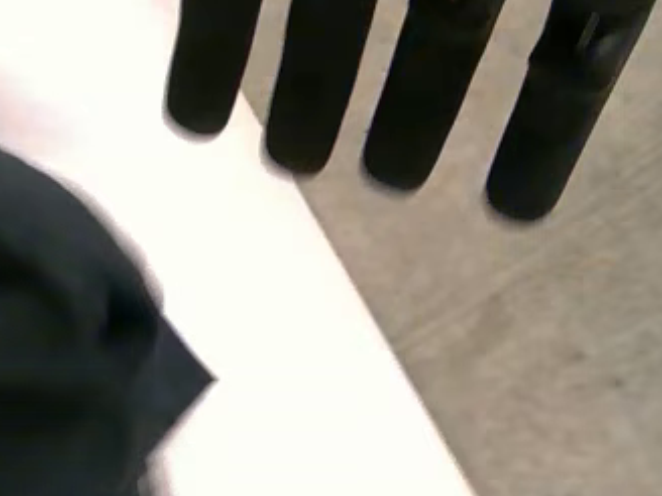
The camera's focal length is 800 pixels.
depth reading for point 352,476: 61.6 cm.
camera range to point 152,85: 78.2 cm.
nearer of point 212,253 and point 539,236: Point 212,253.
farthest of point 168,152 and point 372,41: Point 372,41.
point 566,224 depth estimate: 75.6 cm.
